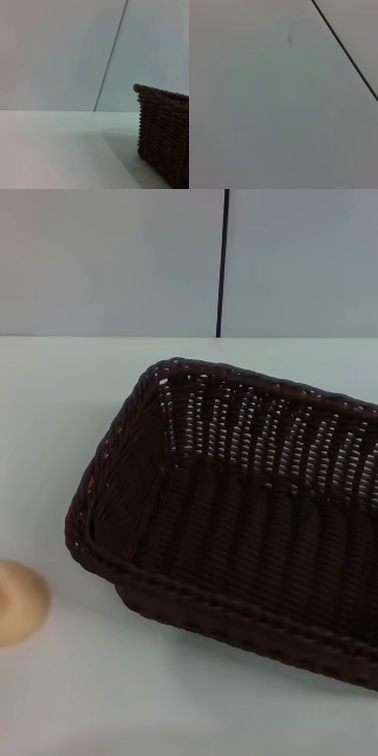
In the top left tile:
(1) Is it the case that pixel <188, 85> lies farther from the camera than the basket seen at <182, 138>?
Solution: yes
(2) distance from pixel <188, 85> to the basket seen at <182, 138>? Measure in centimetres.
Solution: 41.6 cm
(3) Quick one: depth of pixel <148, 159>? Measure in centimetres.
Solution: 35.6 cm
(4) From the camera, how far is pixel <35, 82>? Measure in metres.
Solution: 0.417 m
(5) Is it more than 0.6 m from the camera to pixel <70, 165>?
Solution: no
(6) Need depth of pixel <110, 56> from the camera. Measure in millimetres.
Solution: 477 mm
